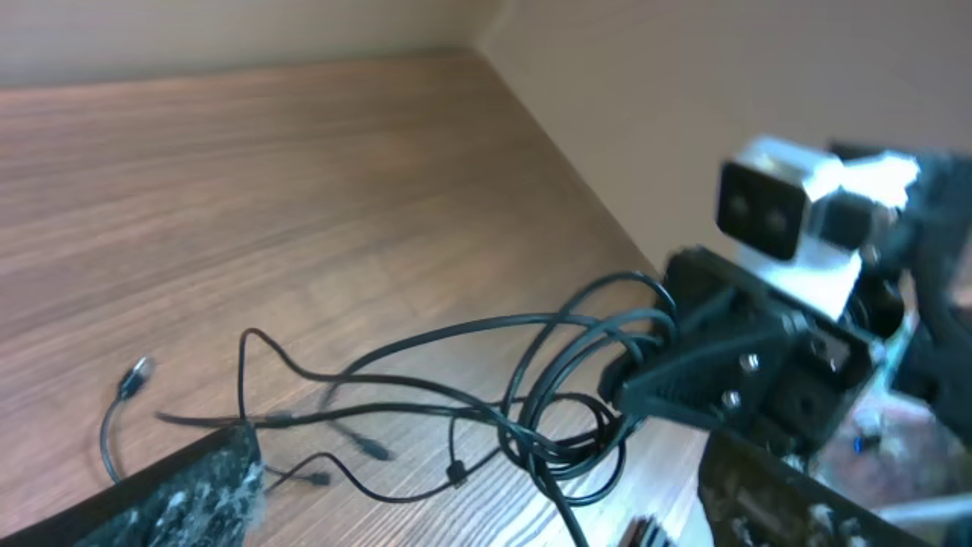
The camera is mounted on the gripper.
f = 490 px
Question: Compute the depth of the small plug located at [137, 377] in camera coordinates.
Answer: Approximately 0.390 m

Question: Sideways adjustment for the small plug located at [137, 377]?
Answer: Left 0.279 m

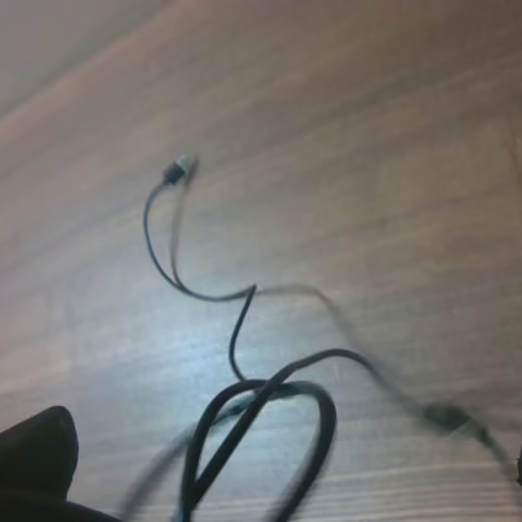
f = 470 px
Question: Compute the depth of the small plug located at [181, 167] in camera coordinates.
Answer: Approximately 0.462 m

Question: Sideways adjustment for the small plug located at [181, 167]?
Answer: Left 0.126 m

